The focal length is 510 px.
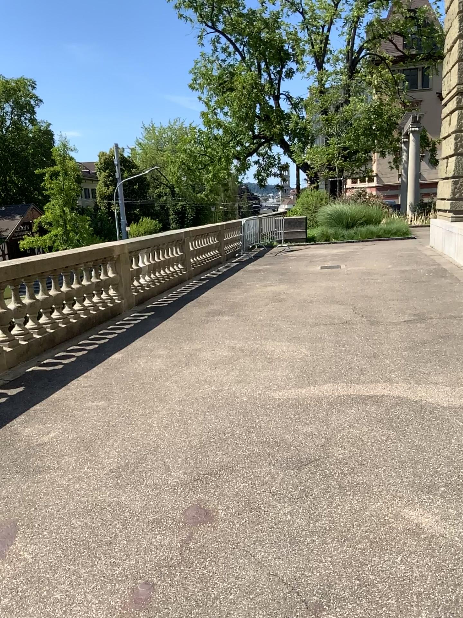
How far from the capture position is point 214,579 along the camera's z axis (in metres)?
2.07

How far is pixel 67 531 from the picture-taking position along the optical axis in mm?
2518

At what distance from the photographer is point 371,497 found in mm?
2568

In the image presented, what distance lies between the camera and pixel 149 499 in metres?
2.73

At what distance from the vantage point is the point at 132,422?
380 cm

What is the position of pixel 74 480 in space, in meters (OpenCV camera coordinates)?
(-0.91, 1.04, 3.01)

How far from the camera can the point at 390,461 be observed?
289 centimetres

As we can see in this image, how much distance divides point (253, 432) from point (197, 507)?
35.2 inches

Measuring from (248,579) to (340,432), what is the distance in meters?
1.43

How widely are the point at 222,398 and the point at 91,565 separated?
198 cm

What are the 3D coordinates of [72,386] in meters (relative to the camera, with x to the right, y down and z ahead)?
(-1.48, 0.79, 4.81)

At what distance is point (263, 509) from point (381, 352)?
2499 mm

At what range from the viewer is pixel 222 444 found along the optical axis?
331 centimetres

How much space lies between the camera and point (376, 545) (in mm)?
2211

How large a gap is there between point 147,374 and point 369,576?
3.21 m

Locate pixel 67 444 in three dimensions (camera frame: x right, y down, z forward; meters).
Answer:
(-1.11, 0.97, 3.50)

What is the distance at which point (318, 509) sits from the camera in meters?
2.51
